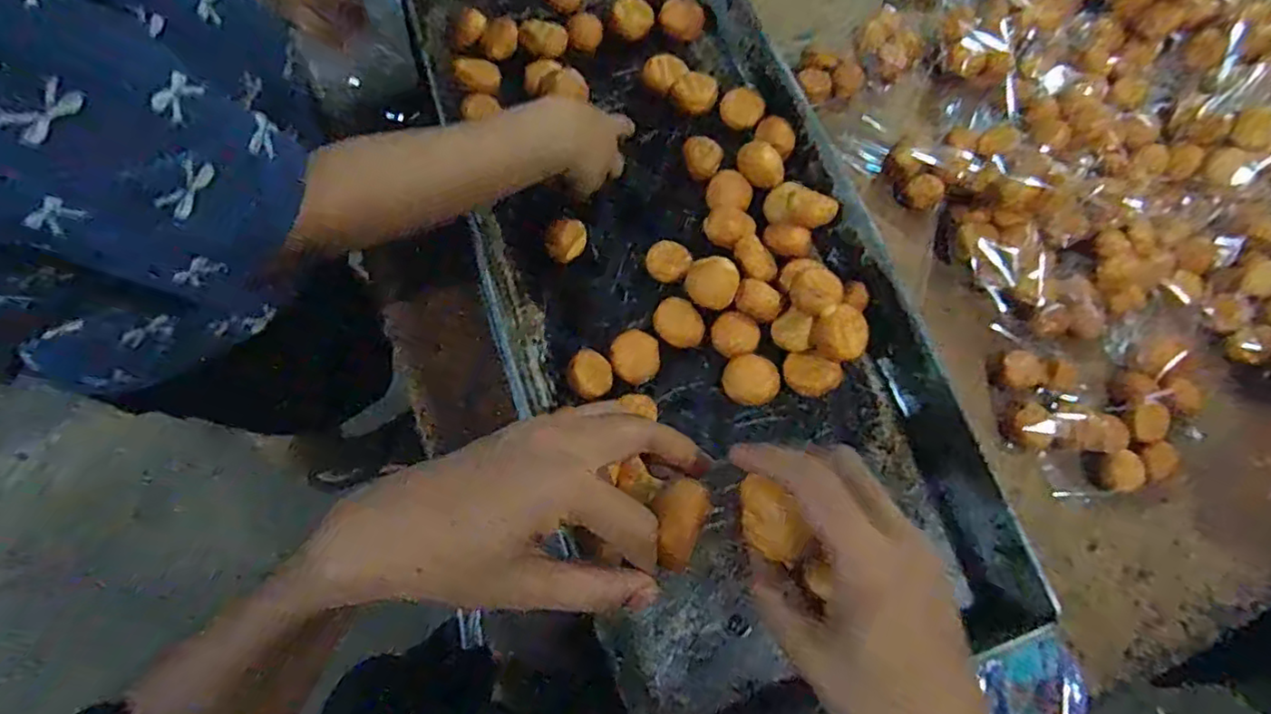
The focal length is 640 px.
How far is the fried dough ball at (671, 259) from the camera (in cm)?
65.2
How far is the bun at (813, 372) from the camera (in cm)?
60.8
